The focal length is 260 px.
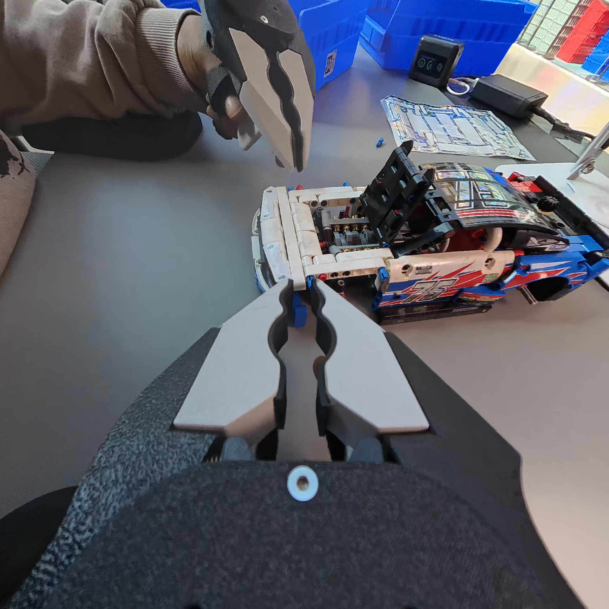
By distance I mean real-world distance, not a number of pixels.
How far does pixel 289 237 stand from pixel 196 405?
133mm

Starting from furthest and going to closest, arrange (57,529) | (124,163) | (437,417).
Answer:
(124,163) > (57,529) > (437,417)

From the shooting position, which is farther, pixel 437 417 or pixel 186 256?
pixel 186 256

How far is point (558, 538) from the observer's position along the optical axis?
13.5 cm

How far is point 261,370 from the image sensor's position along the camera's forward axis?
0.256 feet

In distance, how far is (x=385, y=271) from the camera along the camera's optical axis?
0.167m

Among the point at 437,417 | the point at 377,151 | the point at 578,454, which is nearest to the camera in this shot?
the point at 437,417

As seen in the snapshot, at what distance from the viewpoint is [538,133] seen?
0.416 meters

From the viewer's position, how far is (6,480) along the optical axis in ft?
0.428

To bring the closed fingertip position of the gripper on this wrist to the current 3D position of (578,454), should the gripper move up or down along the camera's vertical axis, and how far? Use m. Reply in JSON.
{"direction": "down", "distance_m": 0.107}

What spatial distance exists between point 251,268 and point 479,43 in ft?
2.261

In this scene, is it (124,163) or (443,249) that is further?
(124,163)

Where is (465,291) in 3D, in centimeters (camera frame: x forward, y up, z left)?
(18.6, 1.0, -11.7)

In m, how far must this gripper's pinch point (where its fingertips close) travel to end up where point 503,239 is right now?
0.142

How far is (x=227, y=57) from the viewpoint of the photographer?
0.179 m

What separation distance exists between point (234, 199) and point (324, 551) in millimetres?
279

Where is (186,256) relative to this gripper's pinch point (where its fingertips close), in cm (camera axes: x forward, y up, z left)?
(6.7, 2.7, 10.1)

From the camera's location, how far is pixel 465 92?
18.62 inches

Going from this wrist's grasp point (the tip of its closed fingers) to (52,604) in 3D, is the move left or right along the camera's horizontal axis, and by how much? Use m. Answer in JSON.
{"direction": "left", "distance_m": 0.037}

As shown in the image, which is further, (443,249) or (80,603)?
(443,249)

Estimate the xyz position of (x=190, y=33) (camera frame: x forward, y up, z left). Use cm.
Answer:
(22.8, 24.2, 10.2)

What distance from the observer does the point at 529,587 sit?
0.126ft

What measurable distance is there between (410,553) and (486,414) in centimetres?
16.5

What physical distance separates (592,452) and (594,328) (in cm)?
10.8

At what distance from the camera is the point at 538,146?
38.9cm

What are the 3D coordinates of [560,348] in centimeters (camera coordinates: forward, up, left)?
(19.9, -3.4, -19.9)

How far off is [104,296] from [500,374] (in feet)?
0.974
